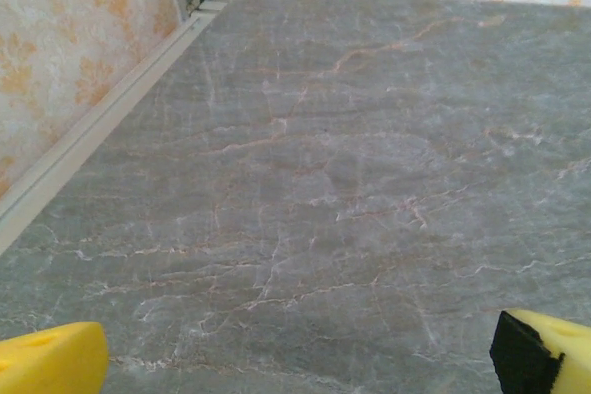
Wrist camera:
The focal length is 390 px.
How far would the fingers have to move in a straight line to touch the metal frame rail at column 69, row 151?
271 mm
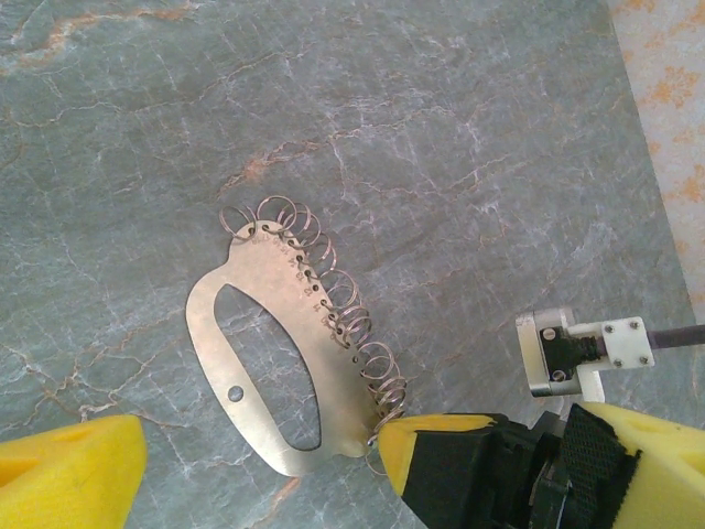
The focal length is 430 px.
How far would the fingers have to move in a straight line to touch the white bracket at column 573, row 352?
132 mm
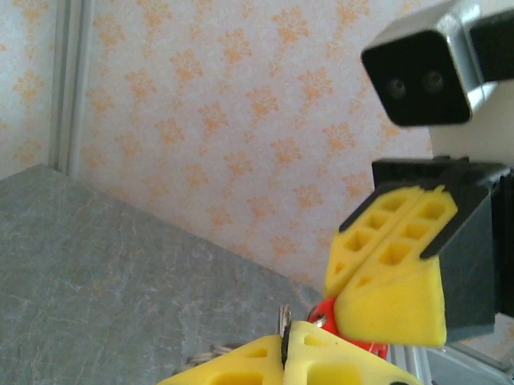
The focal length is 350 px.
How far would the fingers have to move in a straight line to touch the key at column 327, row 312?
34 mm
